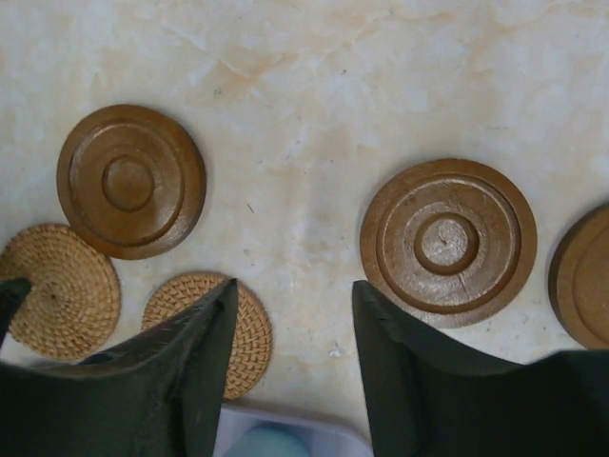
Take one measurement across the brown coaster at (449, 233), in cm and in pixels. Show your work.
Physical size ≈ 10.9 cm
Opposite edges: (384, 184), (516, 294)
Size in pixels = √((516 - 384)² + (294 - 184)²) = 172 px
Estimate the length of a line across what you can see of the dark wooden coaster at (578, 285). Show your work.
Physical size ≈ 7.7 cm
Opposite edges: (578, 221), (578, 342)
Size in pixels = 342 - 221 = 121 px
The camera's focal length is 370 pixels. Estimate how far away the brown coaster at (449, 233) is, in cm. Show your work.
Distance = focal length · physical size / size in pixels = 370 · 10.9 / 172 = 23.4 cm
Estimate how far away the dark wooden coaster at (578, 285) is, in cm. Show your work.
Distance = focal length · physical size / size in pixels = 370 · 7.7 / 121 = 23.5 cm
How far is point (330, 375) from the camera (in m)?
0.27
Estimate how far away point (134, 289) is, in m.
0.28
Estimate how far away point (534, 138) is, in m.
0.23
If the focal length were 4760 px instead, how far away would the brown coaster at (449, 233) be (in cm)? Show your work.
Distance = focal length · physical size / size in pixels = 4760 · 10.9 / 172 = 301.7 cm
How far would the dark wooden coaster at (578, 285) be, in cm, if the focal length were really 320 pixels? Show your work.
Distance = focal length · physical size / size in pixels = 320 · 7.7 / 121 = 20.4 cm
